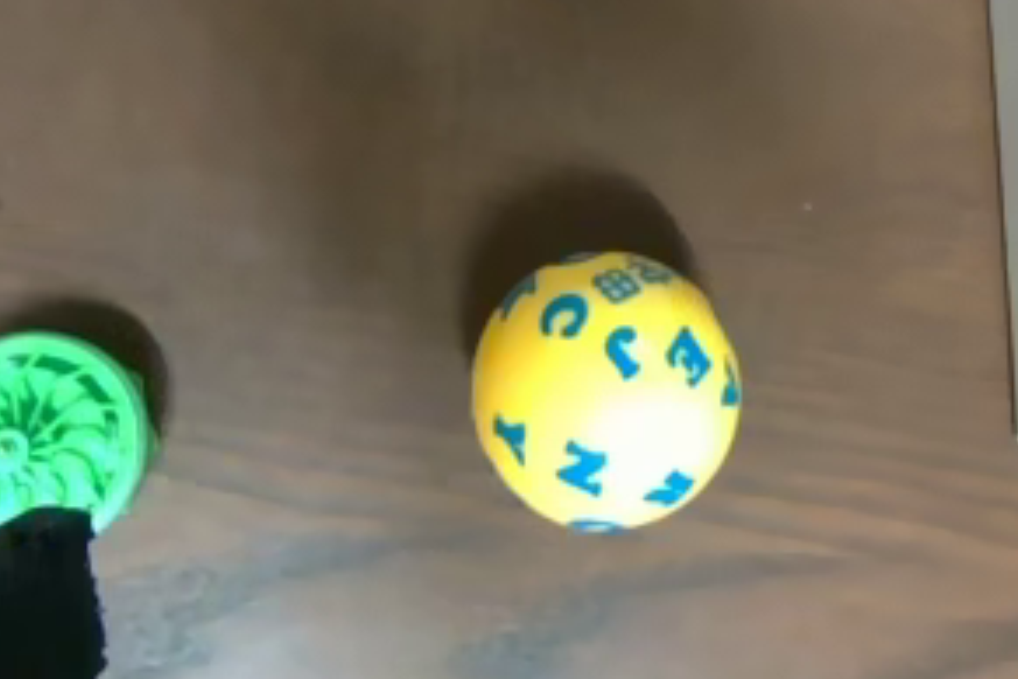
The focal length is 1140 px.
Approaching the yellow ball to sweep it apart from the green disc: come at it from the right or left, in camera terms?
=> left
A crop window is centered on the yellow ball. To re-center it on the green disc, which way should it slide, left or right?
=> left
